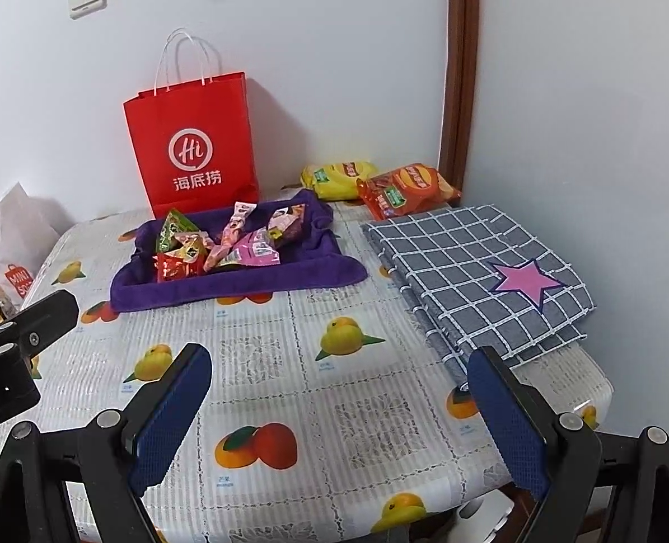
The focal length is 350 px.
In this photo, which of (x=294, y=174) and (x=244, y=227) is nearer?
(x=244, y=227)

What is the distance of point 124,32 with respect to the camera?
0.47 metres

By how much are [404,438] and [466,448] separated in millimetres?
65

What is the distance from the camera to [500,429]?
0.09 m

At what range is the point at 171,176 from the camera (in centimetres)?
59.4

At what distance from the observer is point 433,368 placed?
1.245ft

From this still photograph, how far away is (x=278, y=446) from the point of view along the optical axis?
309 millimetres

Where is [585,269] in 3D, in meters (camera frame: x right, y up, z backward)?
(0.421, -0.002, -0.468)

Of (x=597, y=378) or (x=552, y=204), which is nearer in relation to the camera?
(x=597, y=378)

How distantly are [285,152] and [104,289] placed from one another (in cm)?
47.9

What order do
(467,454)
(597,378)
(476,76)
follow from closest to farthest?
1. (467,454)
2. (597,378)
3. (476,76)

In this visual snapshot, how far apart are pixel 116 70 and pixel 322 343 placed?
2.202 ft

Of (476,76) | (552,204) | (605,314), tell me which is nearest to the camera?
(605,314)

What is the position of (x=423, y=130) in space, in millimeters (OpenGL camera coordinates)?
(218, 344, -778)

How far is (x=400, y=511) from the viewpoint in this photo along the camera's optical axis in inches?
10.17

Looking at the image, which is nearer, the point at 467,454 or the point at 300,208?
the point at 467,454

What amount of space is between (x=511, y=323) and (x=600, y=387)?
0.518ft

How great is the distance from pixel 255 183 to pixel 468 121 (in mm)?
515

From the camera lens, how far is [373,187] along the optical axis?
2.095 ft

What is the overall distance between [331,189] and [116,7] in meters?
0.61

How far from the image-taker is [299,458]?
300mm

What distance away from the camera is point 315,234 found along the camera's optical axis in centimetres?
53.5

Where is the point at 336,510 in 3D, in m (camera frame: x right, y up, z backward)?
(0.001, -0.216, -0.257)
